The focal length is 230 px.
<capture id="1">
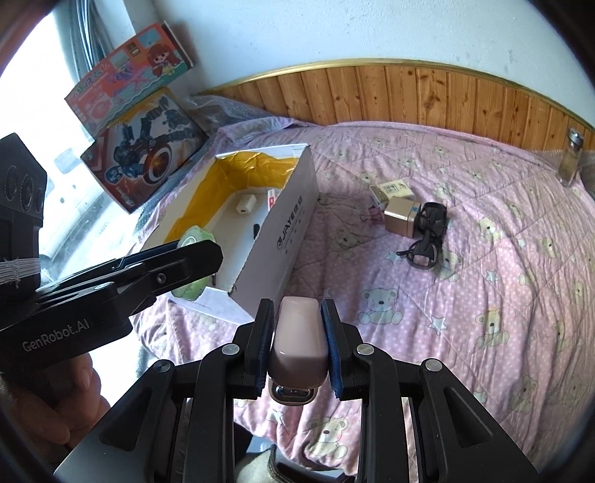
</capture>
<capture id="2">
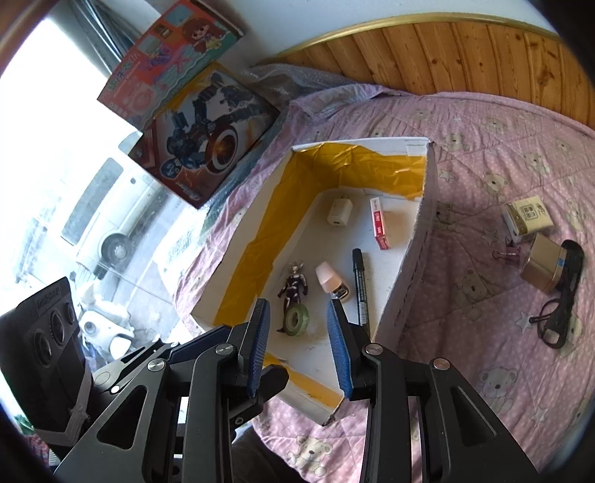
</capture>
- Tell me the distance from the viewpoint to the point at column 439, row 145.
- Around 34.4 centimeters.
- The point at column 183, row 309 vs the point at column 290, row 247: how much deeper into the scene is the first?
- Around 9.5 centimeters.
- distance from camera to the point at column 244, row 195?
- Around 57.2 centimeters.
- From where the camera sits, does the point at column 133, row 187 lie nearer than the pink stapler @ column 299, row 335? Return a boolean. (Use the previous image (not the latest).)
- False
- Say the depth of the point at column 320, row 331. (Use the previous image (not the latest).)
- Around 9.5 centimeters.
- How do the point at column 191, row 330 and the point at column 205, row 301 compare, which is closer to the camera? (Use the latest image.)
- The point at column 205, row 301.
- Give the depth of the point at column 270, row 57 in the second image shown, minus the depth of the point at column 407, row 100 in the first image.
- 9.3 centimeters.
